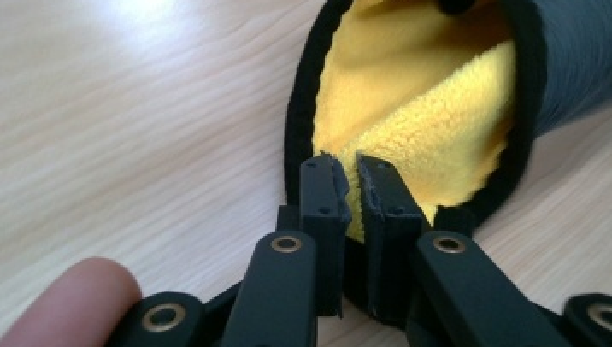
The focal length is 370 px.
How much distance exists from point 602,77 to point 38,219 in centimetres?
22.0

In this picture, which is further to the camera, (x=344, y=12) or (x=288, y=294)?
(x=344, y=12)

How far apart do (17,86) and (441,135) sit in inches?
6.77

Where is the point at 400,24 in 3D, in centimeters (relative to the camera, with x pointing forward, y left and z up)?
(16.5, -4.2, 6.6)

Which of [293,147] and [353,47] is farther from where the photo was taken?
[353,47]

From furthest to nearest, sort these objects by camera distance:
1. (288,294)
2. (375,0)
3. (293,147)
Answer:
1. (375,0)
2. (293,147)
3. (288,294)

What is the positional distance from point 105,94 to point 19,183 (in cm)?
4.8

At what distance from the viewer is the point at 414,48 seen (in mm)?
166

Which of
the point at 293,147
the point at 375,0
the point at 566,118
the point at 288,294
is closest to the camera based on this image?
the point at 288,294

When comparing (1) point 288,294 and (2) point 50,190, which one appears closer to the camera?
(1) point 288,294

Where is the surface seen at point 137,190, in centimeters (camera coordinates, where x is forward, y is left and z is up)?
(13.8, 6.3, -0.6)

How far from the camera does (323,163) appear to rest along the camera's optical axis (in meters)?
0.10

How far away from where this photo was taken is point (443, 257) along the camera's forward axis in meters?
0.07

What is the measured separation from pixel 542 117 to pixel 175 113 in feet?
0.48

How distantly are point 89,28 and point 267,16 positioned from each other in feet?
0.28

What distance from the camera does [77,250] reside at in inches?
4.93

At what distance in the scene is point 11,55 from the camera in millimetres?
166

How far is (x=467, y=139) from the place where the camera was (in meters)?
0.12

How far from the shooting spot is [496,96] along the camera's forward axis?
130 millimetres

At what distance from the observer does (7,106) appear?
0.15 m

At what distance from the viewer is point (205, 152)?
14.9 centimetres

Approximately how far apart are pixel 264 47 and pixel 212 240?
0.328 ft

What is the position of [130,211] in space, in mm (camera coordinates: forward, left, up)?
(134, 63, -14)
